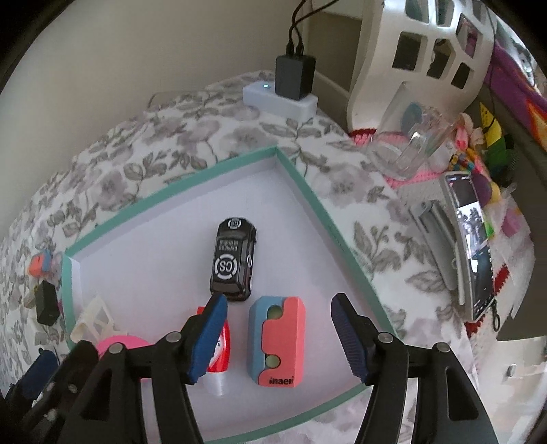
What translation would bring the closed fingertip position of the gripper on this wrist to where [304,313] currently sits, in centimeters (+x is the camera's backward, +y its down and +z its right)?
(-2.0, 1.7, 1.9)

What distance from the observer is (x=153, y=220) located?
0.201m

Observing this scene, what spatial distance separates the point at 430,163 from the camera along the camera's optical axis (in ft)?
0.826

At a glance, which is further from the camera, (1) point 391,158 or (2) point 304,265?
(1) point 391,158

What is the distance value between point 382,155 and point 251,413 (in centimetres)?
32.4

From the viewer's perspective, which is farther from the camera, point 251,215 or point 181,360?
point 251,215

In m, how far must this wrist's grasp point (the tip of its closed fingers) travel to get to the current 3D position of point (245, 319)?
0.051

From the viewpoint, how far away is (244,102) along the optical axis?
0.943 feet

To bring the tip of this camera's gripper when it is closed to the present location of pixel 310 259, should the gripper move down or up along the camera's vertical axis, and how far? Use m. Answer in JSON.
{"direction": "up", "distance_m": 0.020}

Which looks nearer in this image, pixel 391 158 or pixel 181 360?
pixel 181 360

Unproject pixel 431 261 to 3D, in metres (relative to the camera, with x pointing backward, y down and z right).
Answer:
(-0.183, 0.023, 0.167)

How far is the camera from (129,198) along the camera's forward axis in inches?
8.61

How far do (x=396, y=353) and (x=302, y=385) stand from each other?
112mm

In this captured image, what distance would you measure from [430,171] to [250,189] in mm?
279

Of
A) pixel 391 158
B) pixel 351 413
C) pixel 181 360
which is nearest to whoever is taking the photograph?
pixel 181 360

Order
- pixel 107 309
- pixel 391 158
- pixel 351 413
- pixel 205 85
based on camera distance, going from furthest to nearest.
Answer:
pixel 205 85, pixel 391 158, pixel 107 309, pixel 351 413

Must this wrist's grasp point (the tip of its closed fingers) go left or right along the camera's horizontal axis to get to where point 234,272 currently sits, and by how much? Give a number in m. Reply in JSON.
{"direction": "left", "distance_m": 0.032}

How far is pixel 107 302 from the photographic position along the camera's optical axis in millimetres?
163

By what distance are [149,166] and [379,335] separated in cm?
30.7

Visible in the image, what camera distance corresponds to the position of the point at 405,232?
7.74 inches

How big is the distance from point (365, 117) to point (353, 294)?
26.0cm

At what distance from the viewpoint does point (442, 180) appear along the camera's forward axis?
0.156 metres

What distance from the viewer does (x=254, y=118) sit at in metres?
0.272

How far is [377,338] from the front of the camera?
0.231 feet

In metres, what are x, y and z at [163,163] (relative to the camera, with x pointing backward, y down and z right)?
(-0.239, -0.104, -0.152)

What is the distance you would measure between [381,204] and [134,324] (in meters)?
0.285

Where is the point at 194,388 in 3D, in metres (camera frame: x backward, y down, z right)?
(-0.136, 0.126, -0.071)
